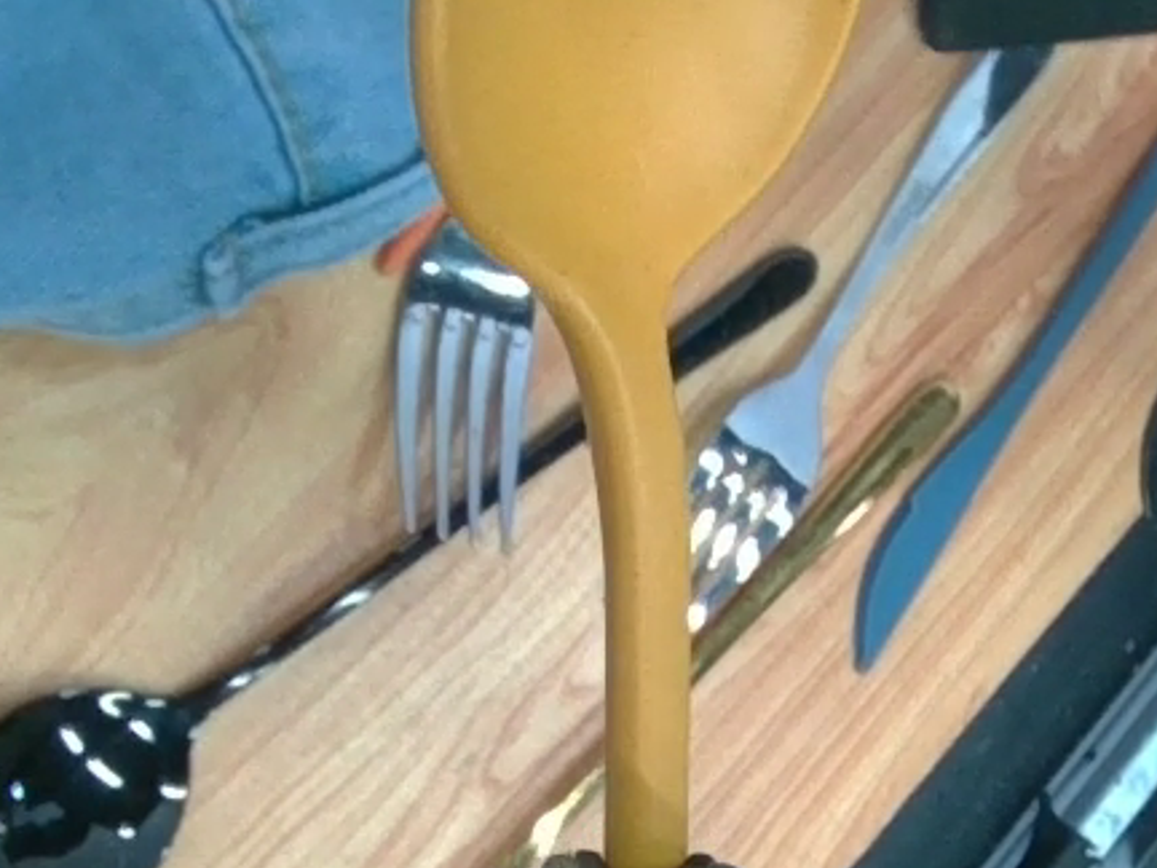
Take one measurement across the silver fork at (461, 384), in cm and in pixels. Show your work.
Real span ≈ 2.5 cm
Edge pixels: (396, 378), (527, 390)
Apparent span = √((527 − 396)² + (390 − 378)²) = 132 px
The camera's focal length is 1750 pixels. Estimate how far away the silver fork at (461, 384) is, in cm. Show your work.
Distance from the camera = focal length × real span / apparent span = 1750 × 2.5 / 132 = 33.1 cm
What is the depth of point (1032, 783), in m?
0.408
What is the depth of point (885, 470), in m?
0.372
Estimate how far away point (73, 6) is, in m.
0.259
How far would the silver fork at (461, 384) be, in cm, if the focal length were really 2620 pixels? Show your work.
Distance from the camera = focal length × real span / apparent span = 2620 × 2.5 / 132 = 49.6 cm
